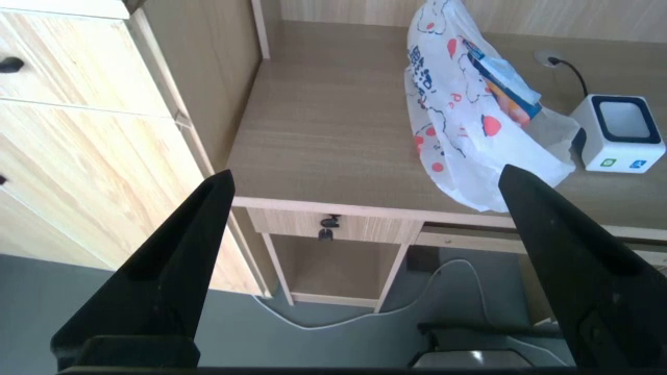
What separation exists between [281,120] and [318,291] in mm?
609

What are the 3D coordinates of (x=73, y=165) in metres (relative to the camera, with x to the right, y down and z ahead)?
(-0.427, -0.047, 0.563)

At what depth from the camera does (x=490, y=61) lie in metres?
0.446

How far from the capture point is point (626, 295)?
7.5 centimetres

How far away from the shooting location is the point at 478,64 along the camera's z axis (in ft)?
1.518

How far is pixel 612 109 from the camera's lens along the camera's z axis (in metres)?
0.538

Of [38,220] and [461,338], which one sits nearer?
[38,220]

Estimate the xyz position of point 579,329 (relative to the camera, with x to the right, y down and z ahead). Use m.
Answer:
(0.063, 0.035, 0.088)

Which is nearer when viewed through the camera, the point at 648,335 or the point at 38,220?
the point at 648,335

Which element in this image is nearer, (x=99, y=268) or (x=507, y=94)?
(x=507, y=94)

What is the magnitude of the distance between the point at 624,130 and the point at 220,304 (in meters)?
1.099

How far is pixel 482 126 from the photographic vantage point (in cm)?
45.1

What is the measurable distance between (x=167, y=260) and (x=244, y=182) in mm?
438

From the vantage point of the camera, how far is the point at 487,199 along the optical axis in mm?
469

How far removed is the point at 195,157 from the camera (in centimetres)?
50.5

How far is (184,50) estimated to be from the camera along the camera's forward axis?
0.424m

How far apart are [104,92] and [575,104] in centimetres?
76.1

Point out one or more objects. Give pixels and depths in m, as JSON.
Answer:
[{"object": "bag", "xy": [453, 124], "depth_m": 0.491}, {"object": "scanner", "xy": [622, 131], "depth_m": 0.520}]
